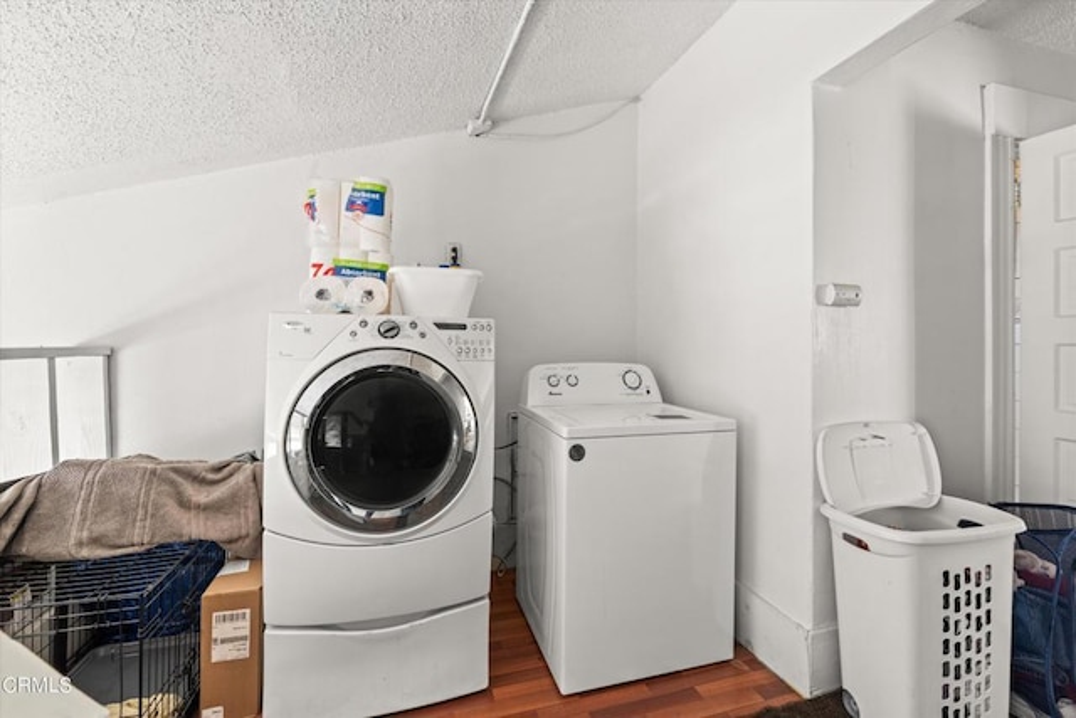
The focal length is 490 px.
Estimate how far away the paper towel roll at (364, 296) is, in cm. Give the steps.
Endpoints: (344, 296), (390, 296)
Physical size ≈ 13.5 cm
Apparent size = 390 − 344 = 46 px
Depth = focal length × physical size / apparent size = 490 × 13.5 / 46 = 143.8 cm
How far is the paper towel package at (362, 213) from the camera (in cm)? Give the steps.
Endpoints: (367, 177), (364, 257)
Physical size ≈ 26.0 cm
Apparent size = √((367 − 364)² + (257 − 177)²) = 80 px
Depth = focal length × physical size / apparent size = 490 × 26.0 / 80 = 159.2 cm
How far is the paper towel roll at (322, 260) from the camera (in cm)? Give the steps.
Endpoints: (322, 246), (322, 276)
Physical size ≈ 9.8 cm
Apparent size = 276 − 246 = 30 px
Depth = focal length × physical size / apparent size = 490 × 9.8 / 30 = 160.1 cm
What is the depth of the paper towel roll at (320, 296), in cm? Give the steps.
Endpoints: (299, 294), (345, 294)
Physical size ≈ 13.5 cm
Apparent size = 345 − 299 = 46 px
Depth = focal length × physical size / apparent size = 490 × 13.5 / 46 = 143.8 cm
